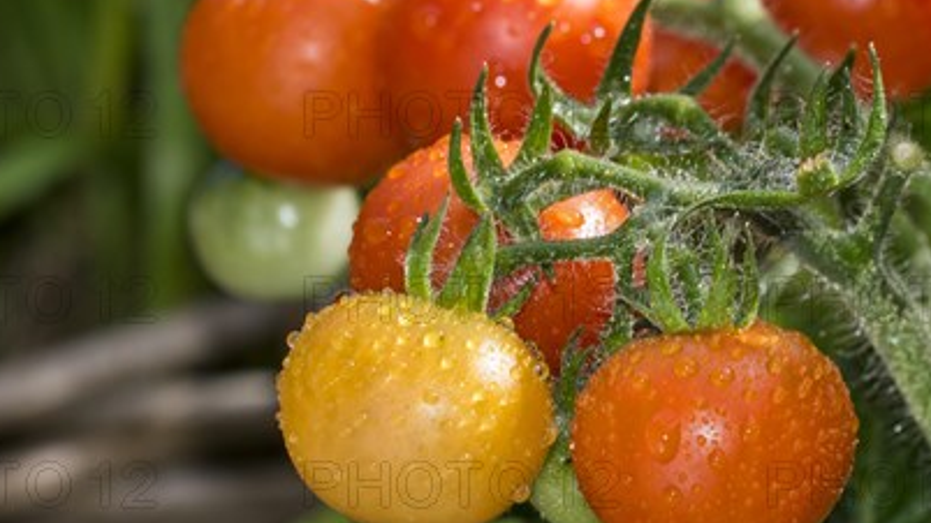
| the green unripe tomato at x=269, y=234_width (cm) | 2.1 |
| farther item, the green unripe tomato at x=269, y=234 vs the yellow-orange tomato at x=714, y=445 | green unripe tomato |
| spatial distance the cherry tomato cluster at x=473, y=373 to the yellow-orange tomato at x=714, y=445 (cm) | 2.7 |
